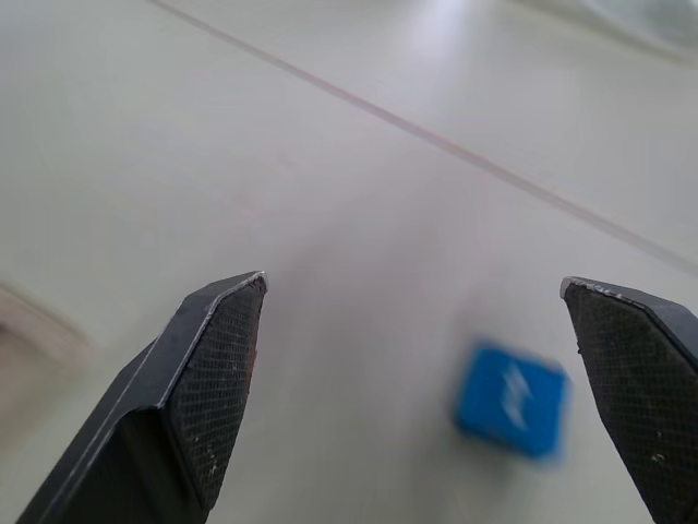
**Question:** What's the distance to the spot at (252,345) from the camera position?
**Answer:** approx. 0.092 meters

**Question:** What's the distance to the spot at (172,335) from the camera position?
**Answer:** approx. 0.067 meters

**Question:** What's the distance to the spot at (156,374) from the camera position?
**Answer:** approx. 0.061 meters

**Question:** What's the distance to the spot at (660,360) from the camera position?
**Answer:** approx. 0.067 meters

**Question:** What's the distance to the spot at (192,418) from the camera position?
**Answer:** approx. 0.063 meters

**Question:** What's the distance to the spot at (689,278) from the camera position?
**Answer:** approx. 0.171 meters

